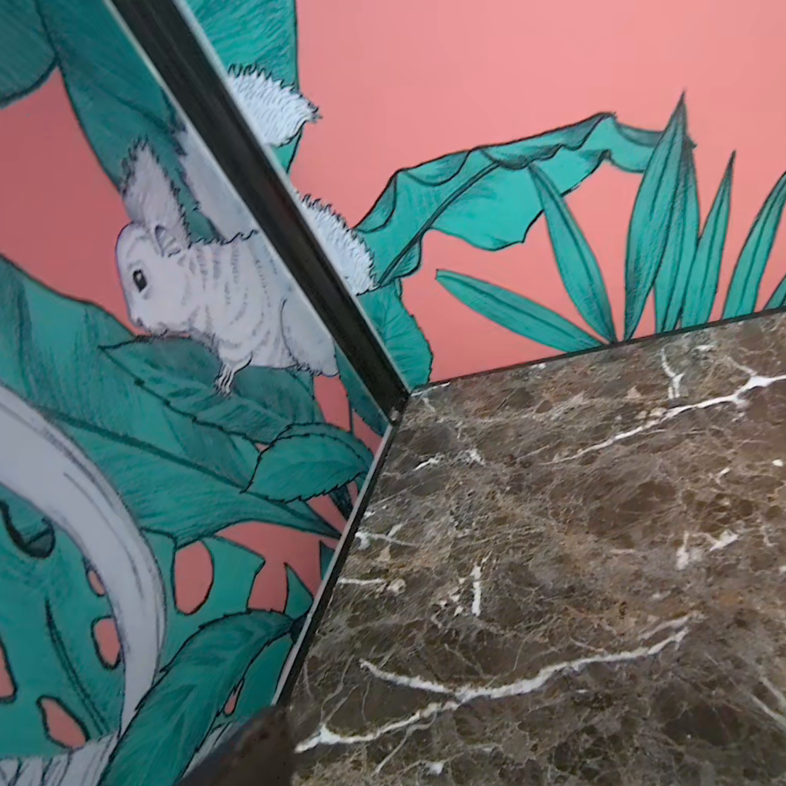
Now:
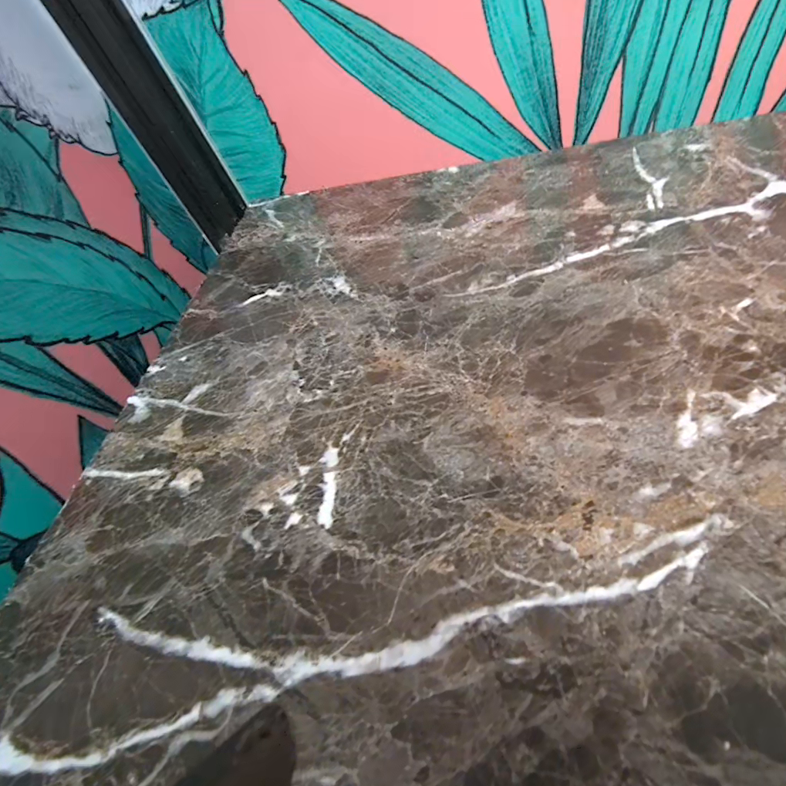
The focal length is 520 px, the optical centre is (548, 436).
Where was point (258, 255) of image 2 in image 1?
[421, 433]
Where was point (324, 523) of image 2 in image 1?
[475, 612]
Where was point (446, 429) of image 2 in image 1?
[541, 555]
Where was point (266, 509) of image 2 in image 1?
[442, 604]
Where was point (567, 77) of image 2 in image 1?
[616, 300]
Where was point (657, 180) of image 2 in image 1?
[676, 375]
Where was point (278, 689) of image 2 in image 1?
[458, 704]
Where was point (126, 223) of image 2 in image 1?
[341, 414]
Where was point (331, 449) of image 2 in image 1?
[476, 567]
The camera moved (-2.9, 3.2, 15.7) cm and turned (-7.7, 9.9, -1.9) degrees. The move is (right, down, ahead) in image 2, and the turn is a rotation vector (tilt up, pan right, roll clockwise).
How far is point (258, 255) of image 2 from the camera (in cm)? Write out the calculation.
In image 1: (421, 433)
Lens distortion: small, but non-square pixels can throw off triangulation
Depth by eye ≈ 33.9 cm
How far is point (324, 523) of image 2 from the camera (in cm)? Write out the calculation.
In image 1: (475, 612)
Lens distortion: small, but non-square pixels can throw off triangulation
Depth by eye ≈ 20.7 cm
